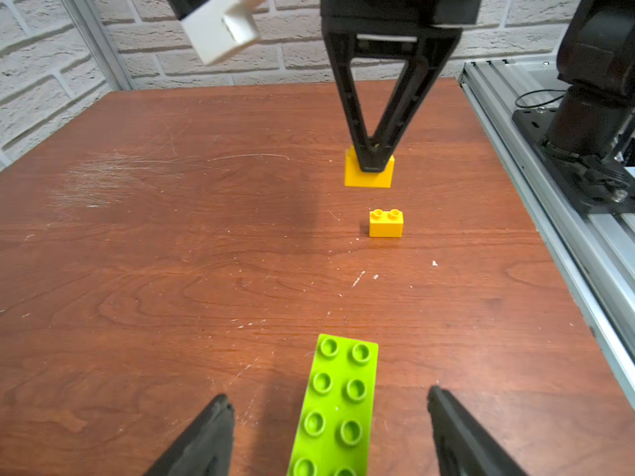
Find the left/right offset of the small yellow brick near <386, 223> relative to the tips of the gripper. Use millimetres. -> That's 49 millimetres to the right.
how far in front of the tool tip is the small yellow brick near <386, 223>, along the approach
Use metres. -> It's 0.180 metres.
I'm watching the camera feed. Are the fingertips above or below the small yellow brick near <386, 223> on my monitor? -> The fingertips appear below the small yellow brick near <386, 223> in the picture.
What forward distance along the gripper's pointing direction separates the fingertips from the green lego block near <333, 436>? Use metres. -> 0.007 metres or so.
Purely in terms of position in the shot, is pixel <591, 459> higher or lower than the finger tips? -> Pixel <591, 459> is lower in the shot.
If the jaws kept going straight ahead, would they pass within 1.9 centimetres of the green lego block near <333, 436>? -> No
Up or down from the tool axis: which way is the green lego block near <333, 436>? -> It's down.
